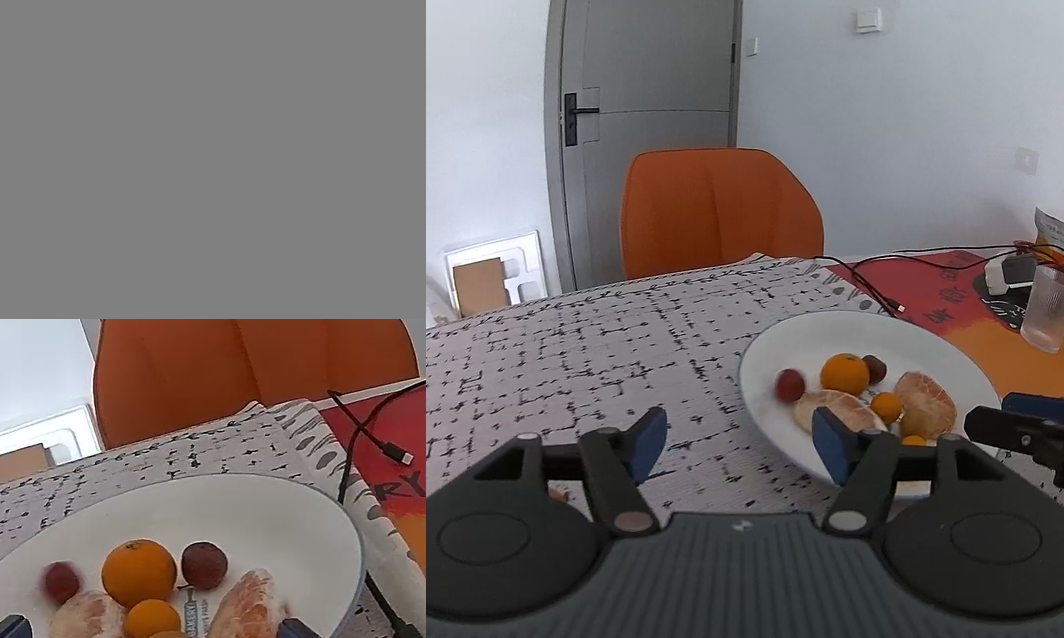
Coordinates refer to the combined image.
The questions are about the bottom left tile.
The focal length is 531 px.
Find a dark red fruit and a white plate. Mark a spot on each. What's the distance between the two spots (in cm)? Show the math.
Dark red fruit: at (205, 565), depth ~ 26.7 cm
White plate: at (278, 513), depth ~ 27.5 cm
Gap across the image ~ 4.7 cm
Depth gap = 27.5 - 26.7 = 0.8 cm
Distance = sqrt(gap across the image**2 + depth gap**2) = sqrt(4.7**2 + 0.8**2) = 4.8 cm
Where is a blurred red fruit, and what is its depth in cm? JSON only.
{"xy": [63, 581], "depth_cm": 28.7}
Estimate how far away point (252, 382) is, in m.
0.777
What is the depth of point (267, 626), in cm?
20.6
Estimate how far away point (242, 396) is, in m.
0.771
